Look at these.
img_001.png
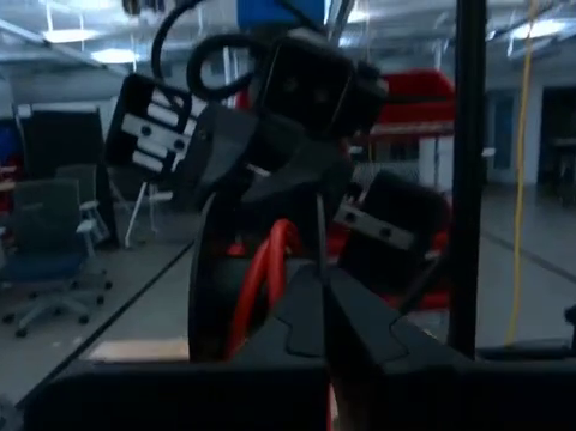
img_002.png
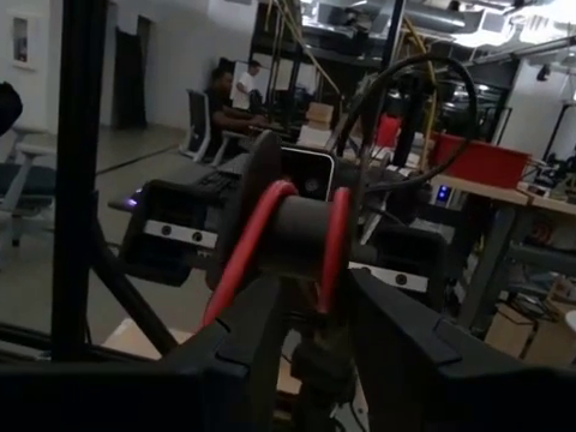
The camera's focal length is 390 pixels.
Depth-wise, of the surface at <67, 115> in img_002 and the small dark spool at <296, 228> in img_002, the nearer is the small dark spool at <296, 228> in img_002.
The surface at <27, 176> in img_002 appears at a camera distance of 2.1 m.
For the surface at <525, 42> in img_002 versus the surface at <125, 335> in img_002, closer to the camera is the surface at <125, 335> in img_002.
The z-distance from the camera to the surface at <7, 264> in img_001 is 2.8 m.
